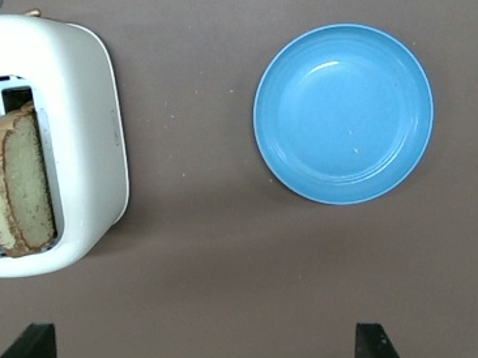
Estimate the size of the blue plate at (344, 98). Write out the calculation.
Actual span ~ 19.8 cm
Edges: (279, 178), (407, 50)
Span in pixels = sqrt((407 - 279)**2 + (178 - 50)**2) = 181 px
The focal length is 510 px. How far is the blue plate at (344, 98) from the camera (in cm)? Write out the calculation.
Distance from the camera = focal length * actual span / span in pixels = 510 * 19.8 / 181 = 55.8 cm
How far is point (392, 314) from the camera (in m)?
0.611
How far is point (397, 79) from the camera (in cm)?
56.0
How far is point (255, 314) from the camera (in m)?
0.608
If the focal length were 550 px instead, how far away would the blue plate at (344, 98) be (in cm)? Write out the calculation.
Distance from the camera = focal length * actual span / span in pixels = 550 * 19.8 / 181 = 60.2 cm
